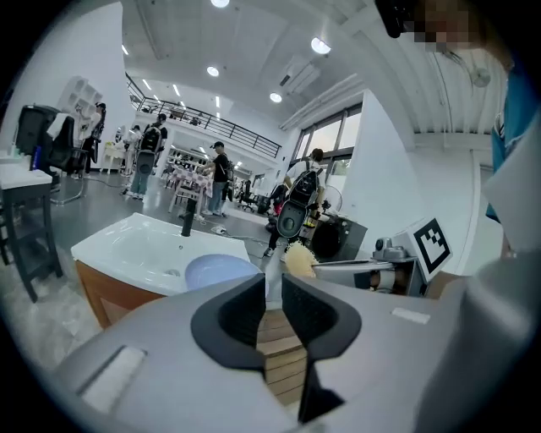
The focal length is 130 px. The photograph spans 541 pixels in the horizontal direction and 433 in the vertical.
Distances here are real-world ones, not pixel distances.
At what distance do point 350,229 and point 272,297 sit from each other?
1.16 metres

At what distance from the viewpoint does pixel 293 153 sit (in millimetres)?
5254

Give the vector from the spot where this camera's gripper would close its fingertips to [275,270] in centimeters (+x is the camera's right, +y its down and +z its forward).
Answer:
(2.4, 60.2, 128.4)

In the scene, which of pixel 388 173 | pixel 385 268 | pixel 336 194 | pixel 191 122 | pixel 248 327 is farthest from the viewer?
pixel 191 122

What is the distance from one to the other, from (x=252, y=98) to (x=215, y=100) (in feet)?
4.80

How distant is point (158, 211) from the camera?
1578mm

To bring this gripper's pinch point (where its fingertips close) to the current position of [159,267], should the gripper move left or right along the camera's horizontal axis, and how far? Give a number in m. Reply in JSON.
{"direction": "left", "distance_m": 0.453}

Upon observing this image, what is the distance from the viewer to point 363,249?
1.79 metres

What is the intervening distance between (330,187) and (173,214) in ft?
10.96

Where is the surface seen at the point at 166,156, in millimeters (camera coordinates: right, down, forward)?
(-3794, -2020, 3562)

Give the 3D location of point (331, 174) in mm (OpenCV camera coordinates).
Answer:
(1617, -1056, 3217)

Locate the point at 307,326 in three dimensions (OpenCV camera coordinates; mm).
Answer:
(24, 78, 69)

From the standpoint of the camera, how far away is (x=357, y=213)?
2.05 m

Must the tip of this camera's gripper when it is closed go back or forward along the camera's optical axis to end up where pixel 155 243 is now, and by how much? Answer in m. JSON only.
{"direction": "forward", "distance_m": 0.302}

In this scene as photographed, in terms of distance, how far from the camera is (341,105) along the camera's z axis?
111.45 inches

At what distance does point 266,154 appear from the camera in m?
5.34

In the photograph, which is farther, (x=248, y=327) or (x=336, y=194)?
(x=336, y=194)

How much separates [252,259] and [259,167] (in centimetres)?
499.5

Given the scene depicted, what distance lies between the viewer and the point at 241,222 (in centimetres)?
276.9

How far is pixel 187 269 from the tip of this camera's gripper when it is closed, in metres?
0.32

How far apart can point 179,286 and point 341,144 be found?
159.21 inches

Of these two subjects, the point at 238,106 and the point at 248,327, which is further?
the point at 238,106

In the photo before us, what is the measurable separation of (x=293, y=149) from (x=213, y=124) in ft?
11.51

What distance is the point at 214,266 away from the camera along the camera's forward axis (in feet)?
1.26

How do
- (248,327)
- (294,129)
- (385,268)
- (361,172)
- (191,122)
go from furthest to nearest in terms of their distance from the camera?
(294,129), (191,122), (361,172), (385,268), (248,327)

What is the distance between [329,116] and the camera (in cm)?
353.9

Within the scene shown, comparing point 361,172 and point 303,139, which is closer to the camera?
point 361,172
